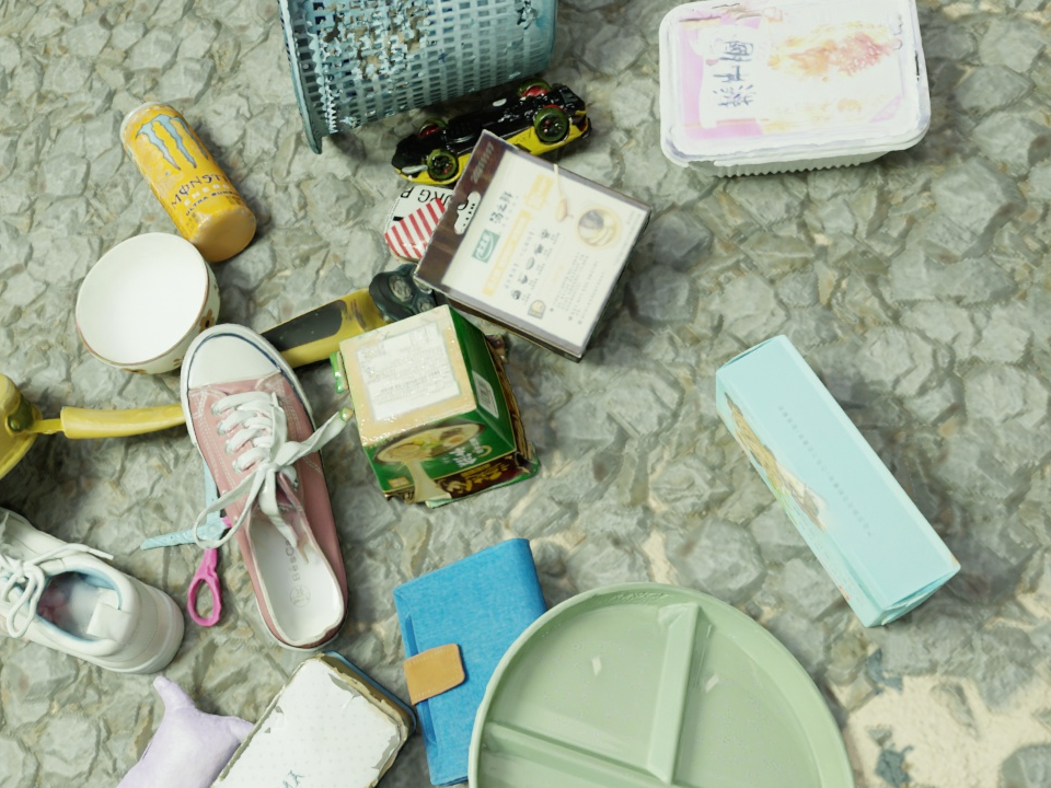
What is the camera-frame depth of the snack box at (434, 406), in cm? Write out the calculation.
Edges: (404, 319), (467, 496)
True span parallel to the image plane: about 12.7 cm
Span in the image = sqrt((467 - 404)^2 + (496 - 319)^2) = 188 px
Focal length: about 1000 px
Depth = focal length * true span / span in the image = 1000 * 12.7 / 188 = 67.6 cm
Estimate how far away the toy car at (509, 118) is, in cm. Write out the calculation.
Edges: (393, 166), (584, 101)
True span parallel to the image plane: about 15.6 cm
Span in the image = sqrt((584 - 393)^2 + (166 - 101)^2) = 202 px
Depth = focal length * true span / span in the image = 1000 * 15.6 / 202 = 77.2 cm
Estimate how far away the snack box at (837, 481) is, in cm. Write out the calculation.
Edges: (743, 351), (920, 604)
True span parallel to the image plane: about 18.8 cm
Span in the image = sqrt((920 - 743)^2 + (604 - 351)^2) = 309 px
Depth = focal length * true span / span in the image = 1000 * 18.8 / 309 = 60.8 cm
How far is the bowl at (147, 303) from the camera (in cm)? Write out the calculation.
Edges: (75, 303), (220, 303)
True span parallel to the image plane: about 11.5 cm
Span in the image = 220 - 75 = 145 px
Depth = focal length * true span / span in the image = 1000 * 11.5 / 145 = 79.3 cm
